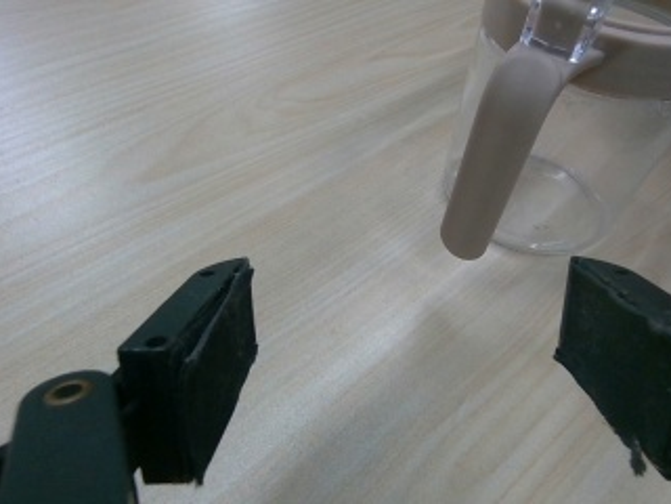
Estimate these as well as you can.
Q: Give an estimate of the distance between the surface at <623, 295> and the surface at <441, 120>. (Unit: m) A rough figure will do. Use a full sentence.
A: In the real scene, the surface at <623, 295> and the surface at <441, 120> are separated by 0.19 m, point to point.
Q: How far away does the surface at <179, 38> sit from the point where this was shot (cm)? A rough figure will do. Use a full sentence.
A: From the lens, the surface at <179, 38> is about 29 cm away.
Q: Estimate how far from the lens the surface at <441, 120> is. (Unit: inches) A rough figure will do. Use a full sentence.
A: In camera coordinates, the surface at <441, 120> has a depth of 10 in.
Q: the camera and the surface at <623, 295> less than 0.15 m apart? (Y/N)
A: Y
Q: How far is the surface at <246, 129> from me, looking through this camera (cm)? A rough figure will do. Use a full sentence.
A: In camera coordinates, the surface at <246, 129> has a depth of 24 cm.
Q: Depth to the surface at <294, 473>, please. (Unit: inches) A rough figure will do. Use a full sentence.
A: In this image, the depth of the surface at <294, 473> is roughly 5 in.
